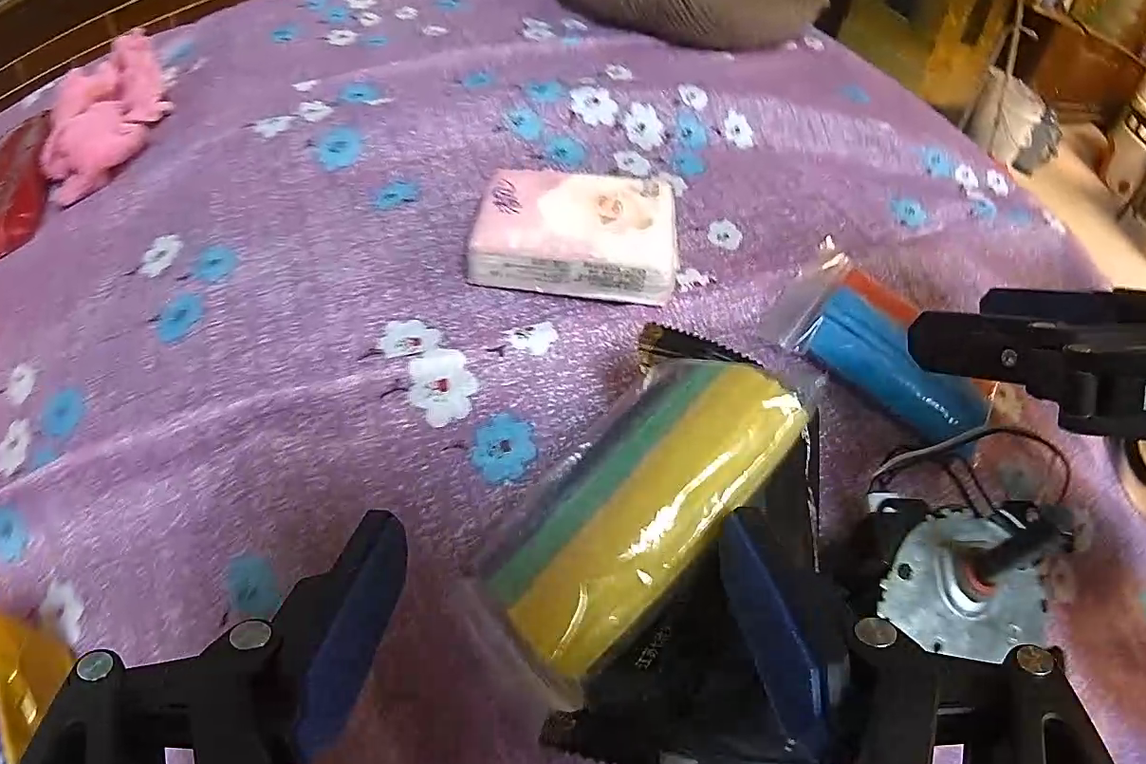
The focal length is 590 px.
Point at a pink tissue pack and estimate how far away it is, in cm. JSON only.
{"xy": [595, 237], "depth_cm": 20.9}
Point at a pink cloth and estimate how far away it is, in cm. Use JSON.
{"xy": [105, 113], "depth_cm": 25.7}
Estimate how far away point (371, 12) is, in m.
0.385
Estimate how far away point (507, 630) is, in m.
0.114
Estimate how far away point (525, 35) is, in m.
0.373
